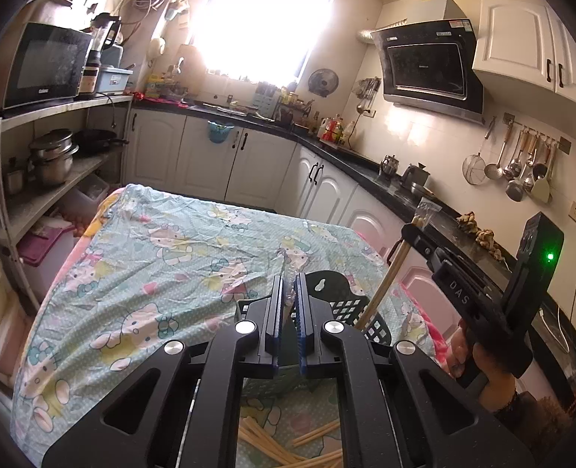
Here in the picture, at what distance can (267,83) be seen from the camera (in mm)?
1753

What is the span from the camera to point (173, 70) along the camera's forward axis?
121.9cm

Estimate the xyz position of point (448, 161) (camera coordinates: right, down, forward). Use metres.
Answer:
(0.911, -0.410, 1.025)

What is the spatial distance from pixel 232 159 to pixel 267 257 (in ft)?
4.108

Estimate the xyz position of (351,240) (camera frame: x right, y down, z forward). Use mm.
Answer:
(200, 21, 704)

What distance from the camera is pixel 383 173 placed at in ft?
3.990

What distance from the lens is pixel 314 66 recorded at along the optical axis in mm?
1741

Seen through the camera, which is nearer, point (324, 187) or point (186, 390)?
point (186, 390)

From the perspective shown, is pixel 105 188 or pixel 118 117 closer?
pixel 105 188

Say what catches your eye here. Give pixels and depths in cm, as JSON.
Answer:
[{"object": "cartoon-print cloth", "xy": [139, 275], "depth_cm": 31.7}]

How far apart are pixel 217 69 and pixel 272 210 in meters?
1.402

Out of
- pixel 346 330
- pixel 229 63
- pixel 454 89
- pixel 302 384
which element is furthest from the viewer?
pixel 229 63

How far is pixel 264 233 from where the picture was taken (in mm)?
564

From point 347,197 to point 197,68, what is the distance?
1.691m

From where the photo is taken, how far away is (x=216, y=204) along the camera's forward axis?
618 mm

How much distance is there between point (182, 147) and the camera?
138.2cm

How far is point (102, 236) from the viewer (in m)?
0.343

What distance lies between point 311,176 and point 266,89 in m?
1.090
